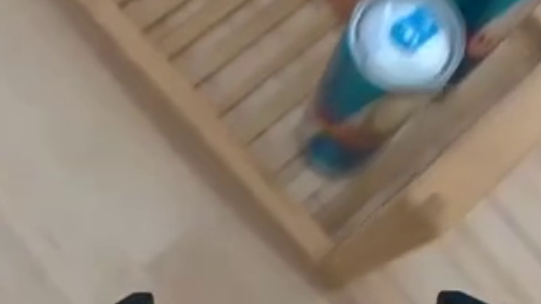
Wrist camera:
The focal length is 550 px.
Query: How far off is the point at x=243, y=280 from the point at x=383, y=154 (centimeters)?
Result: 12.7 centimeters
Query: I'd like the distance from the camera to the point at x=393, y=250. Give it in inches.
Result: 10.3 inches
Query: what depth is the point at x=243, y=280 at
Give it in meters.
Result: 0.343 meters
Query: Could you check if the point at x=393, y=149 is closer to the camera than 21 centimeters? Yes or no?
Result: no
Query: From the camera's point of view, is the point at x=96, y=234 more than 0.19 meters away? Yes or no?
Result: yes
